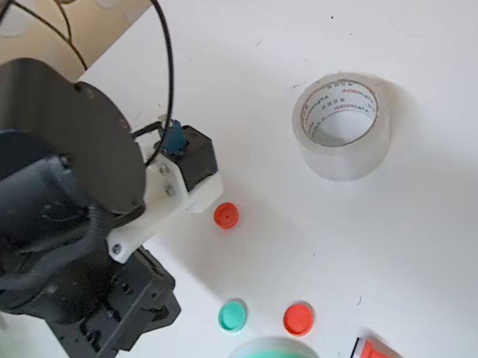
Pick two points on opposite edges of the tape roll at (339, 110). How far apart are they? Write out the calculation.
Actual span: about 10.8 cm
Edge pixels: (333, 74), (350, 180)
Span in pixels = sqrt((350 - 333)^2 + (180 - 74)^2) = 107 px
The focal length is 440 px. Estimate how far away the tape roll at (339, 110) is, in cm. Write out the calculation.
Depth = focal length * actual span / span in pixels = 440 * 10.8 / 107 = 44.4 cm
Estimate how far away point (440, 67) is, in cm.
49.7
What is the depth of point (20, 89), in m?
0.163
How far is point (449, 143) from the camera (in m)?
0.450
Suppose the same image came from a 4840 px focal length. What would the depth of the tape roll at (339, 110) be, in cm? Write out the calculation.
Depth = focal length * actual span / span in pixels = 4840 * 10.8 / 107 = 488.5 cm
